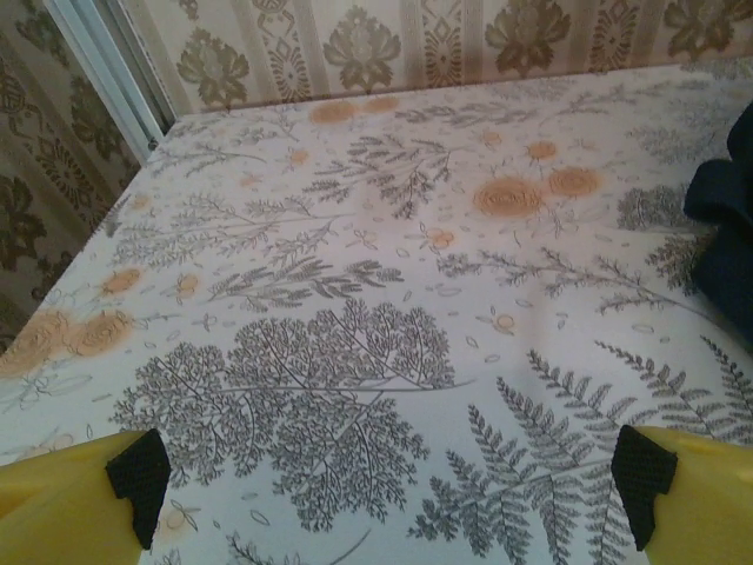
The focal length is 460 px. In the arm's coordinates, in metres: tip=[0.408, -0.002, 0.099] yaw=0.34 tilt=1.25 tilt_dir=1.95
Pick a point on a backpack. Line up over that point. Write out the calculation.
Backpack: at (724, 212)
Where the gripper would land: (420, 563)
Offset right in the picture ≈ 0.139 m
Offset up in the picture ≈ 0.114 m
Picture right, in the arm's axes = (cos(yaw), sin(yaw)) = (cos(0.34), sin(0.34)) = (0.943, 0.333)
Picture up, in the arm's axes = (-sin(yaw), cos(yaw)) = (-0.333, 0.943)
Move = offset right × picture right + offset up × picture up = 0.139 × (0.943, 0.333) + 0.114 × (-0.333, 0.943) = (0.093, 0.154) m
New position = tip + move = (0.408, -0.002) + (0.093, 0.154) = (0.501, 0.152) m
Distance to move = √(0.093² + 0.154²) = 0.180 m
Lined up already (within 0.02 m)? 0.180 ≥ 0.02, so no
